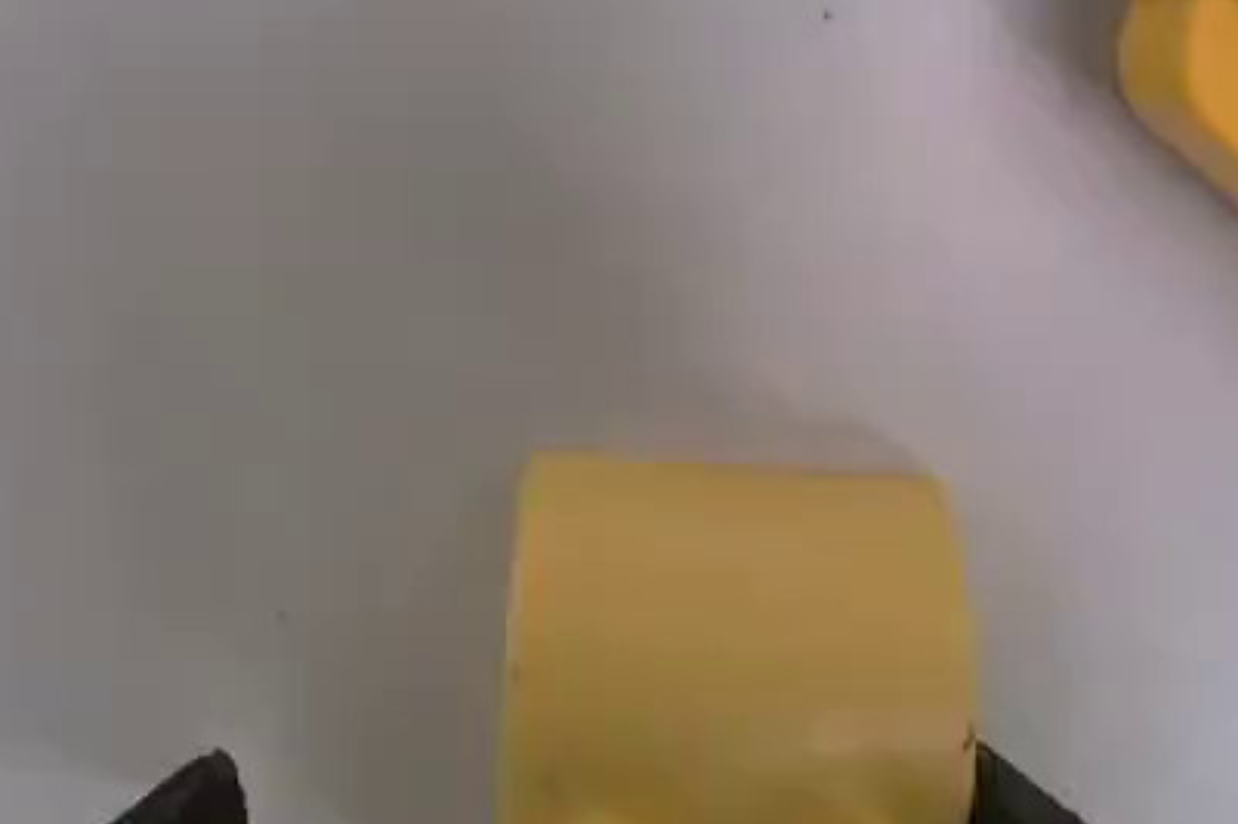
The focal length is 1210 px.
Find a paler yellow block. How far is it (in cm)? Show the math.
Location: (736, 732)
Edges: (500, 778), (966, 796)
Apparent size = sqrt((966 - 500)**2 + (796 - 778)**2) = 466 px
Real size ~ 2.9 cm
Distance from the camera = focal length * real size / apparent size = 1210 * 2.9 / 466 = 7.5 cm
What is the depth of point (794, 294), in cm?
9.2
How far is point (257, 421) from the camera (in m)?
0.097
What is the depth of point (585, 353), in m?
0.094
